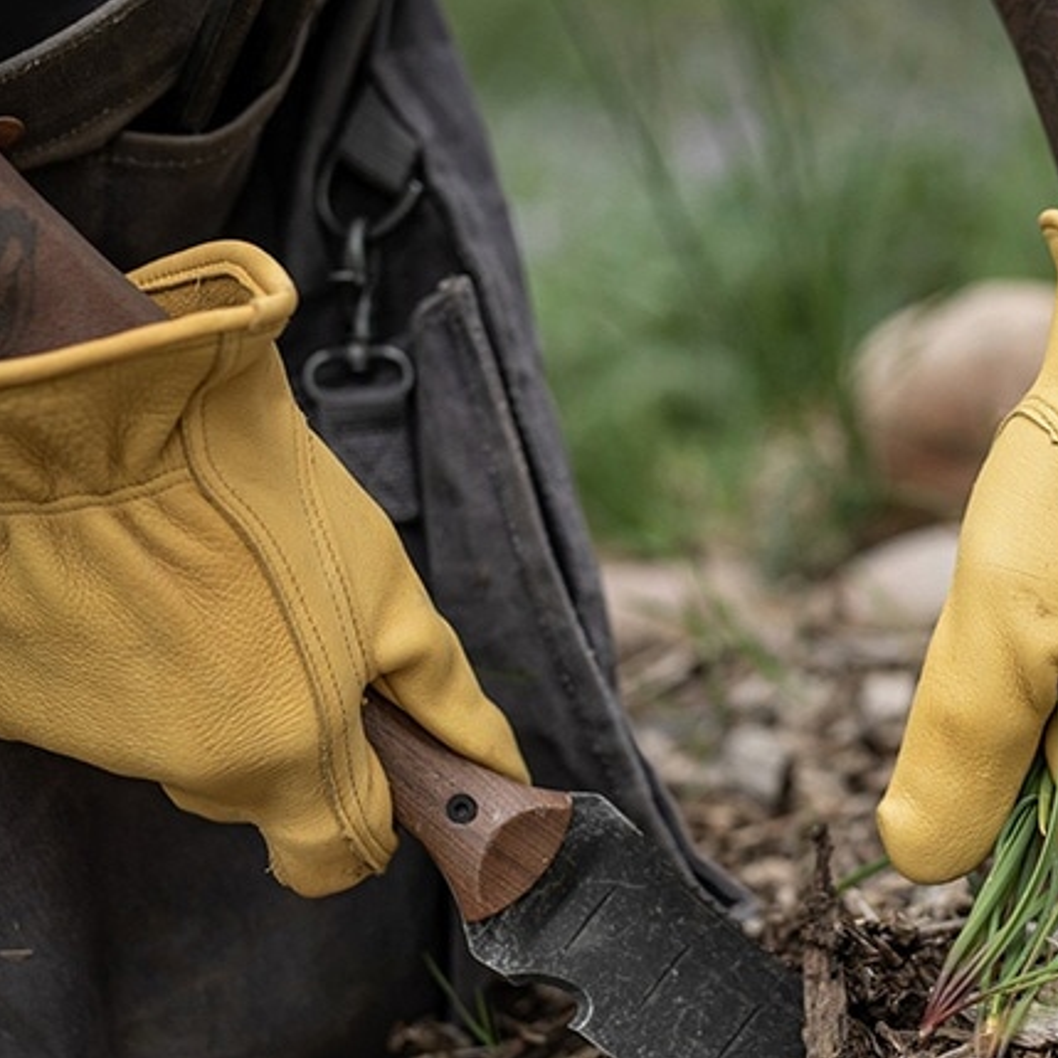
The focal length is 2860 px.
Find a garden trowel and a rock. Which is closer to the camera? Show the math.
Garden trowel: at (607, 938), depth ≈ 86.6 cm
Rock: at (948, 385), depth ≈ 143.5 cm
Compare the depths: 86.6 < 143.5
Answer: garden trowel
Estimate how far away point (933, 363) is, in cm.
144.3
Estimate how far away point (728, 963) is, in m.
0.874
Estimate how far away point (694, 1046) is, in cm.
86.1
